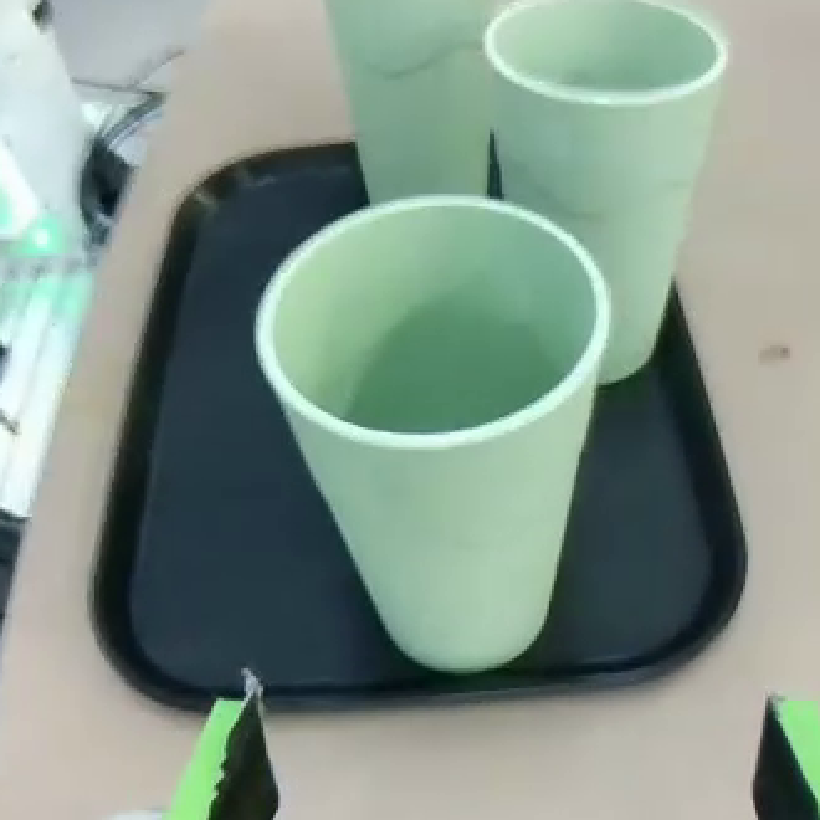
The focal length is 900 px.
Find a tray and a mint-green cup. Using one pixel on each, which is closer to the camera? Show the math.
Tray: at (222, 577), depth: about 35.6 cm
Mint-green cup: at (619, 175), depth: about 30.3 cm
Comparison: 30.3 < 35.6
Closer to the camera: mint-green cup
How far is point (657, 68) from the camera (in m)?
0.334
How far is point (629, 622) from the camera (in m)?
0.338
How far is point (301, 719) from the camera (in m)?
0.324
